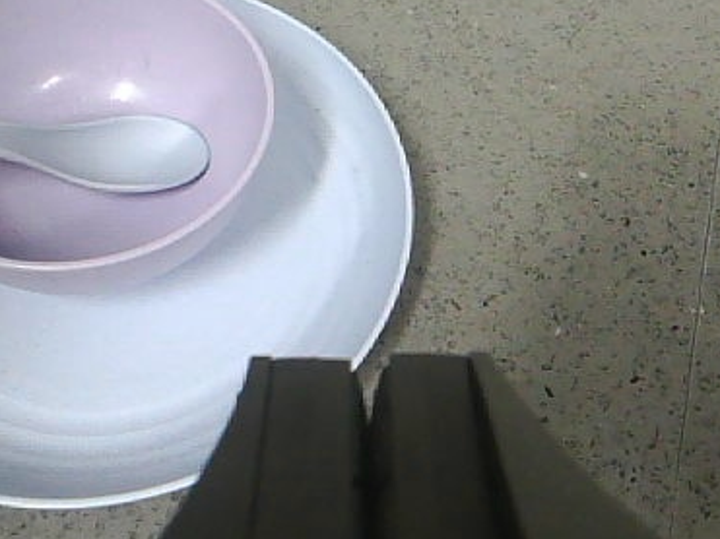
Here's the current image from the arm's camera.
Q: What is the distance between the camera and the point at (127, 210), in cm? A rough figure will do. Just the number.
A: 36
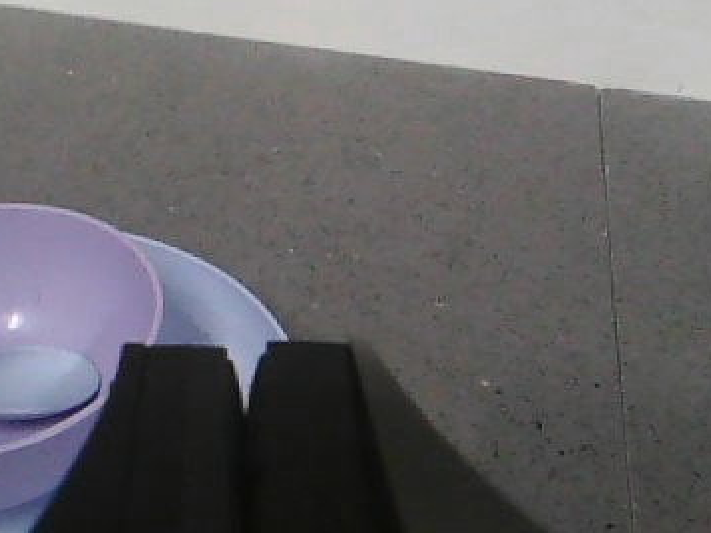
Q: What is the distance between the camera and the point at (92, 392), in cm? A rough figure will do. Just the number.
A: 37
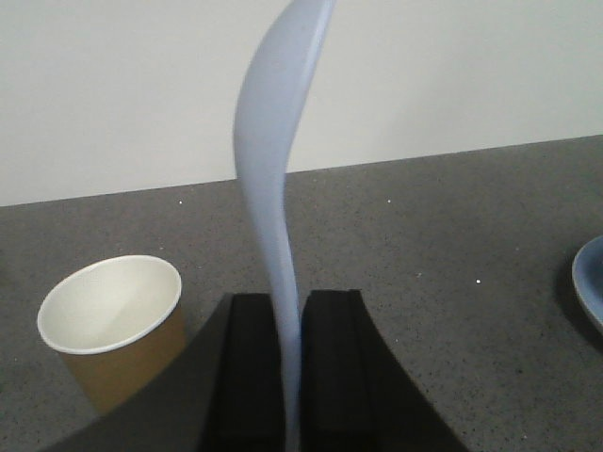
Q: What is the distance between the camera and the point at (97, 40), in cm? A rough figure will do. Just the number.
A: 58
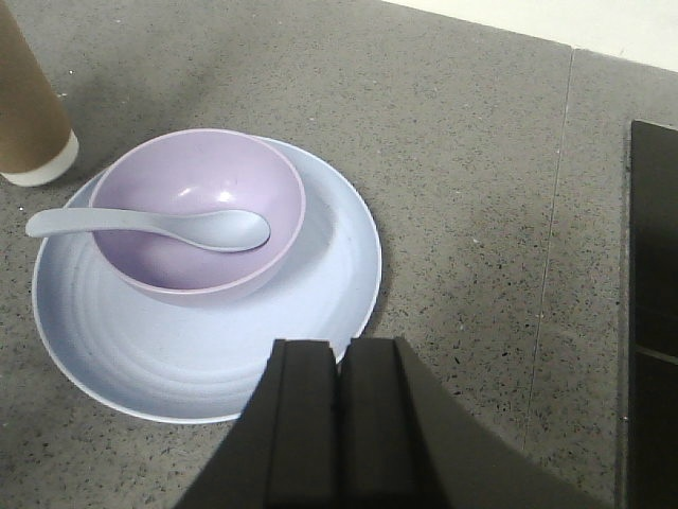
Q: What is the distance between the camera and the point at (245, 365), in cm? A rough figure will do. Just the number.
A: 32
